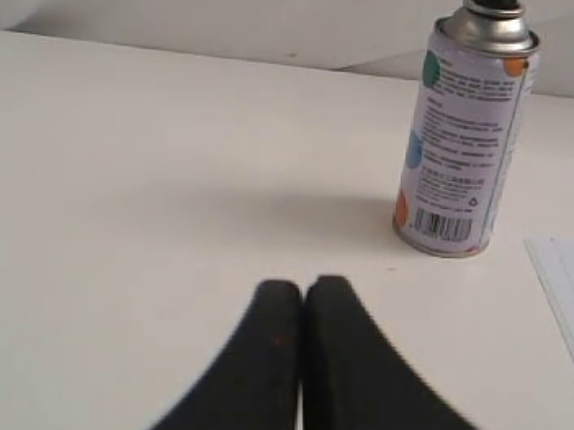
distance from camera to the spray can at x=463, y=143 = 0.45 m.
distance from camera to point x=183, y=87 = 0.65 m.
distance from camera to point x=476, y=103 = 0.43 m.
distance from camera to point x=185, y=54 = 0.70 m.
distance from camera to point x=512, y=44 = 0.42 m.
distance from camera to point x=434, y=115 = 0.45 m.
